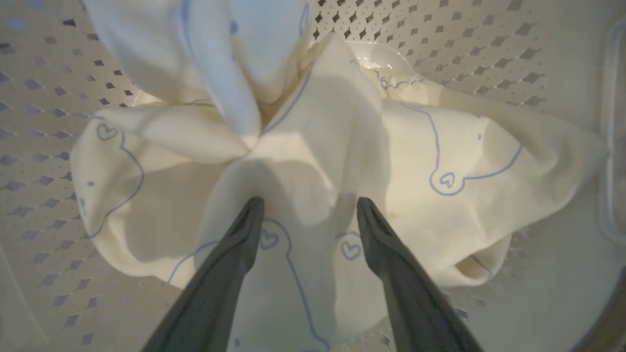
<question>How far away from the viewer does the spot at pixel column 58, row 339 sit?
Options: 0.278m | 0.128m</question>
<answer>0.128m</answer>
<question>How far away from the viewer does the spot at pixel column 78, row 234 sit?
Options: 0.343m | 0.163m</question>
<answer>0.163m</answer>
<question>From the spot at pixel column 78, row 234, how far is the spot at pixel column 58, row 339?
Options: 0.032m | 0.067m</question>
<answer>0.067m</answer>
